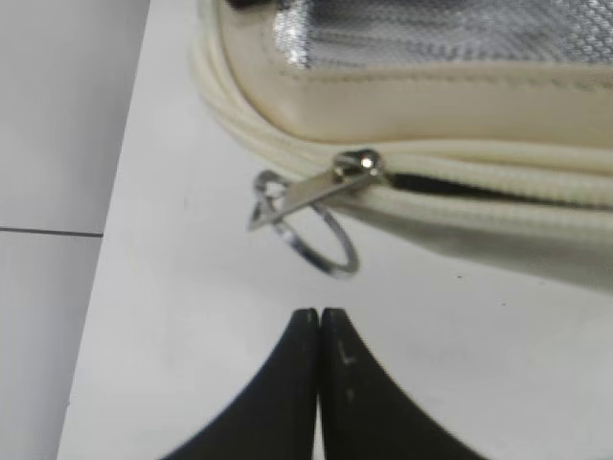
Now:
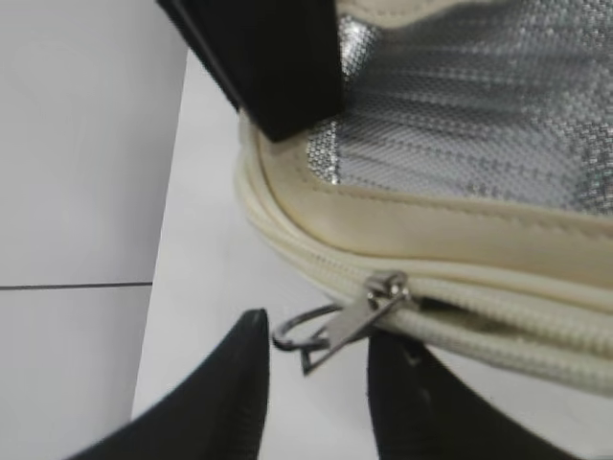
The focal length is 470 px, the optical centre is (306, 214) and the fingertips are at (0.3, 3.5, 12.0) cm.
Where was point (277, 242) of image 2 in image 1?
[236, 126]
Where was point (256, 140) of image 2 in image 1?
[216, 10]
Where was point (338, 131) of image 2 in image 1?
[309, 9]
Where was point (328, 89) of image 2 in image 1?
out of view
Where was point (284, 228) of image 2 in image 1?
[246, 112]
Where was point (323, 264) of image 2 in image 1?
[287, 148]
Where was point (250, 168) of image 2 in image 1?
[209, 43]
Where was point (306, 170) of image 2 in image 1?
[272, 50]
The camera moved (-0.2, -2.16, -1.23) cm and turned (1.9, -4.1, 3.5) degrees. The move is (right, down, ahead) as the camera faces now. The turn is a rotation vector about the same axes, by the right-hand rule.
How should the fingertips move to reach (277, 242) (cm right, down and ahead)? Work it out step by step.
In image 1: (236, 126)
Lens distortion: small
Without the rotation = (236, 126) rotated by (-1.9, 4.1, -3.5) degrees = (266, 146)
Parallax in y = 146 − 242 = -96 px
Pixels from centre = 146 − 214 = -68 px
Depth = (focal length × move down − pixels from centre × move ahead) ÷ parallax = (470 × (-2.16) − (-68) × (-1.23)) ÷ (-96) = (-1015.2 − 83.64) ÷ (-96) = -1098.84 ÷ (-96) = 11.4 cm
Right of the camera = (x − centre x) × depth ÷ focal length = (277 − 306) × 11.4 ÷ 470 = -0.7 cm
Down from the camera = (y − centre y) × depth ÷ focal length = (242 − 214) × 11.4 ÷ 470 = 0.7 cm
Offset = (right, down, depth) − fingertips = (-0.7, 0.7, 11.4) − (0.3, 3.5, 12.0) = (-1.0, -2.8, -0.6) cm
Would the fingertips close on that exact spot? no
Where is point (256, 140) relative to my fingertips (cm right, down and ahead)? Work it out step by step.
In image 1: (216, 10)
Lens distortion: small
Without the rotation = (216, 10) rotated by (-1.9, 4.1, -3.5) degrees = (240, 35)
Parallax in y = 35 − 140 = -105 px
Pixels from centre = 35 − 214 = -179 px
Depth = (focal length × move down − pixels from centre × move ahead) ÷ parallax = (470 × (-2.16) − (-179) × (-1.23)) ÷ (-105) = (-1015.2 − 220.17) ÷ (-105) = -1235.37 ÷ (-105) = 11.8 cm
Right of the camera = (x − centre x) × depth ÷ focal length = (256 − 306) × 11.8 ÷ 470 = -1.3 cm
Down from the camera = (y − centre y) × depth ÷ focal length = (140 − 214) × 11.8 ÷ 470 = -1.9 cm
Offset = (right, down, depth) − fingertips = (-1.3, -1.9, 11.8) − (0.3, 3.5, 12.0) = (-1.6, -5.4, -0.2) cm
Would the fingertips close on that exact spot? no
